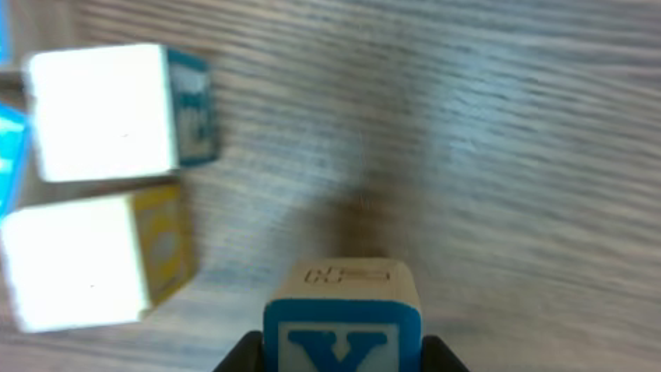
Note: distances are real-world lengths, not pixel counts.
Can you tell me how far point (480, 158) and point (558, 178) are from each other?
0.077ft

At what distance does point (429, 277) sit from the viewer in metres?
0.134

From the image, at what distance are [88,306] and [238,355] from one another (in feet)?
0.179

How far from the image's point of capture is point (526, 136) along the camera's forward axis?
127mm

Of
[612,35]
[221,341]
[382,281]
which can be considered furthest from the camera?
[221,341]

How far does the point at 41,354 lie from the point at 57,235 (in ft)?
0.210

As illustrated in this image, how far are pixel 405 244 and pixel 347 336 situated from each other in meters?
0.057

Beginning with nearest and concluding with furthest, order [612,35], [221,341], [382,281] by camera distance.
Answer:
[382,281] → [612,35] → [221,341]

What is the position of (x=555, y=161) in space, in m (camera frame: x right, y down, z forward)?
(0.065, -0.007, 0.127)

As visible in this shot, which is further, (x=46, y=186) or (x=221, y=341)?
(x=221, y=341)

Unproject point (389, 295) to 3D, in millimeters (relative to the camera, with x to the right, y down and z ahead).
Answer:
(11, 20, 84)

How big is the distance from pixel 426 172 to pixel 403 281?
0.143 feet

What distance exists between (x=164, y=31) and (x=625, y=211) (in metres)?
0.144

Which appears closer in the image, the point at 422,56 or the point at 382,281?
the point at 382,281

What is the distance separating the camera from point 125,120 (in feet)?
0.353

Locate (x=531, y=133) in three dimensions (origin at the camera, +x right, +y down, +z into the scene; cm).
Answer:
(5.8, -1.5, 12.6)

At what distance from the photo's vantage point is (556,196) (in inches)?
5.03

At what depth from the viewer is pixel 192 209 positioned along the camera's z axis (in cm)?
13.9

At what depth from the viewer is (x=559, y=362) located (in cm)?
13.3

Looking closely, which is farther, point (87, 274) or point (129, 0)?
point (129, 0)

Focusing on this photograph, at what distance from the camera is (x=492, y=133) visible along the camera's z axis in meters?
0.127

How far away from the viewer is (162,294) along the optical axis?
0.120 metres

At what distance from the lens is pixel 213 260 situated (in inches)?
5.53
